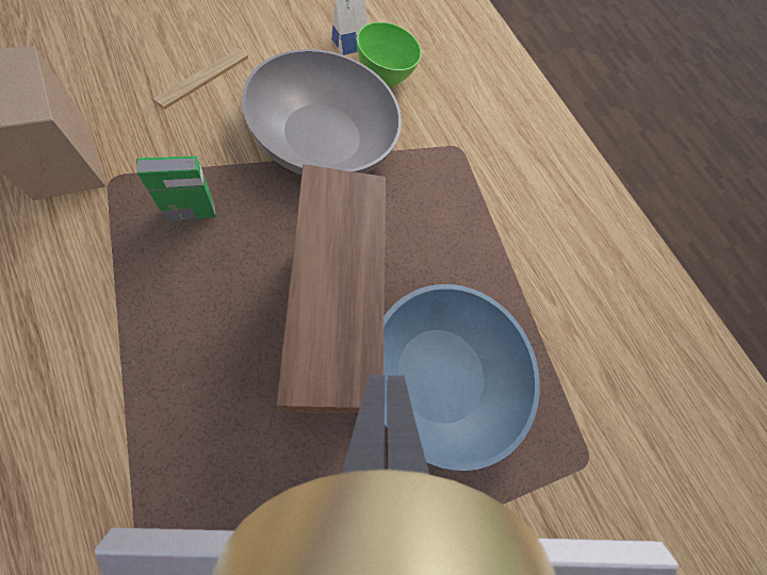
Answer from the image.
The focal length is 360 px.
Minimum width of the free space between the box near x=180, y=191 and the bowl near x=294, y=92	0.067 metres
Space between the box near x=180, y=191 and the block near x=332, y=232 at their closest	0.090 metres
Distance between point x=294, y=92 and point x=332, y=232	0.284 metres
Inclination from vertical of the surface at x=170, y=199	0 degrees
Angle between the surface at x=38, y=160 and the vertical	0 degrees
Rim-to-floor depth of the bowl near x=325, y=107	0.040 metres
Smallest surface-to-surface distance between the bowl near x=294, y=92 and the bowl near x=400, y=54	0.013 metres
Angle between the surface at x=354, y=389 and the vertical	90 degrees
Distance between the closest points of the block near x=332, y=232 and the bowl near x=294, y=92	0.063 metres
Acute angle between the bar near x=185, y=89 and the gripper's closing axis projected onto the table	55 degrees
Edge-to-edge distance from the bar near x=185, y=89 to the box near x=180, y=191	0.128 metres
